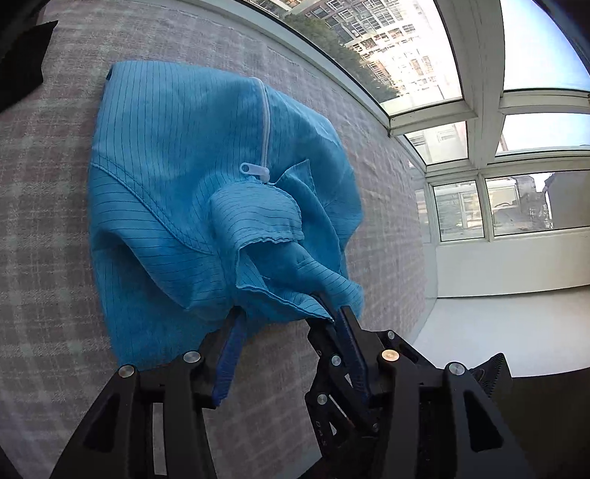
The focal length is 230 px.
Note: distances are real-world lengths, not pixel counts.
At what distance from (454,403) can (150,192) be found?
0.184 m

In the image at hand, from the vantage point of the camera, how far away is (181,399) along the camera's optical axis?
2.09 inches

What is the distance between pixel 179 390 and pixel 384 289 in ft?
1.948

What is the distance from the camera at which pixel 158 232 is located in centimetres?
12.9

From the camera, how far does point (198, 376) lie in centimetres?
6.9

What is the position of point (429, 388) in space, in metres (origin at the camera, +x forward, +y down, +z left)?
(0.060, 0.052, -0.048)

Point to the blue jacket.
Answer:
[162,145]

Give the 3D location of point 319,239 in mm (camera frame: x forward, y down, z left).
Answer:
(240, 0, -25)

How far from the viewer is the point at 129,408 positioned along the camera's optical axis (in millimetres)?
44

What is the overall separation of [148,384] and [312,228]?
0.663ft

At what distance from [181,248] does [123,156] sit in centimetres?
7.5

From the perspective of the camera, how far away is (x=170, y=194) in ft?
0.463

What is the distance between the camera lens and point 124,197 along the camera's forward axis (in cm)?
11.4

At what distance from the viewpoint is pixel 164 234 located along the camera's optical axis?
0.131m

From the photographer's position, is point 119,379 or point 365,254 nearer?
point 119,379

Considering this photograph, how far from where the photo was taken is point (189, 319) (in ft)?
0.526

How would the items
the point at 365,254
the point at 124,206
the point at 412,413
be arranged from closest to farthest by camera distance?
the point at 412,413 < the point at 124,206 < the point at 365,254
